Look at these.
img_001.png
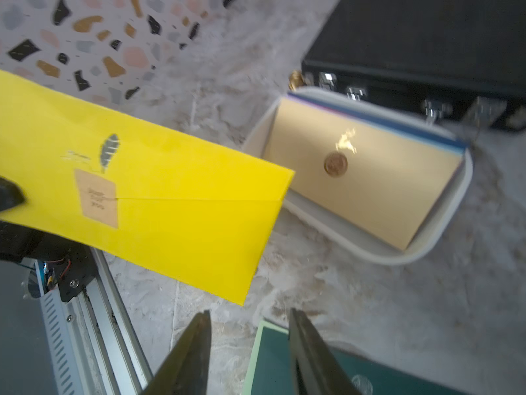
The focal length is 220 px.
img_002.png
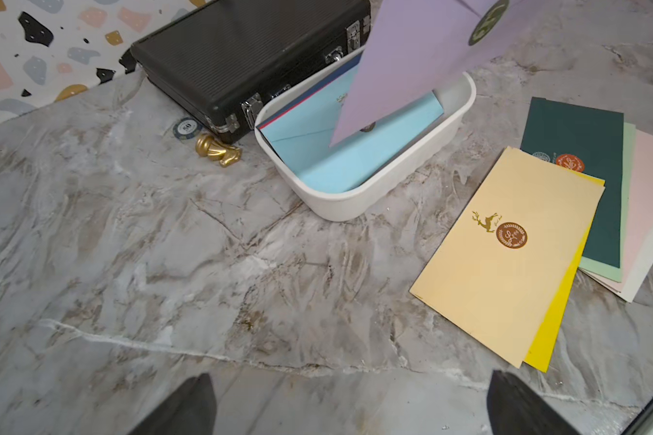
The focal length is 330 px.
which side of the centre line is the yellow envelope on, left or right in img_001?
Left
